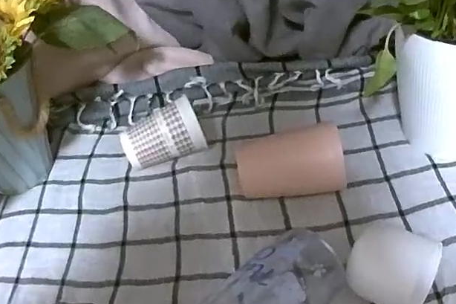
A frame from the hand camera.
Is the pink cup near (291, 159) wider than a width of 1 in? Yes
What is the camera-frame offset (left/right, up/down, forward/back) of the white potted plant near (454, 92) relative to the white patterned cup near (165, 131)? Right by 12.2 in / up by 1.3 in / back by 3.3 in
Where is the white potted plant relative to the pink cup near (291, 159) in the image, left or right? Right
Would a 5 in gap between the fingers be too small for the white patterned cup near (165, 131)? No
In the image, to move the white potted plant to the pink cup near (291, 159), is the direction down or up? Down
